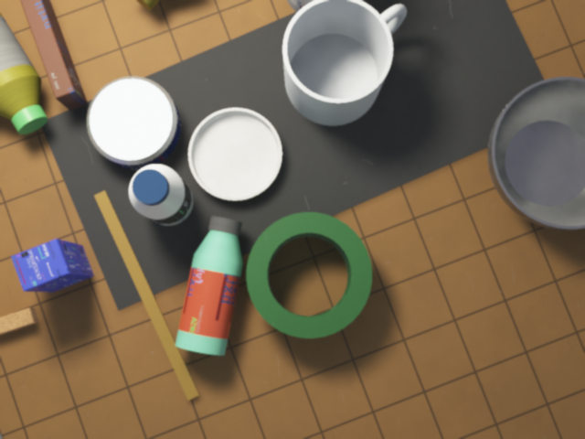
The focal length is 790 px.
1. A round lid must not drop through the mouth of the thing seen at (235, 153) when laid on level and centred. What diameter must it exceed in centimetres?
8 centimetres
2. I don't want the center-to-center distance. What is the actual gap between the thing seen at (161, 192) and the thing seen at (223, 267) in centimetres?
2 centimetres
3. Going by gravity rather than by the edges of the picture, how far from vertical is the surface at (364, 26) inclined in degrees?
0 deg
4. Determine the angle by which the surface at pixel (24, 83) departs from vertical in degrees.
39 deg
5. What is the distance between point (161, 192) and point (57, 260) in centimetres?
11 centimetres
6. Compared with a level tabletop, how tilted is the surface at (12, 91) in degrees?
35 deg
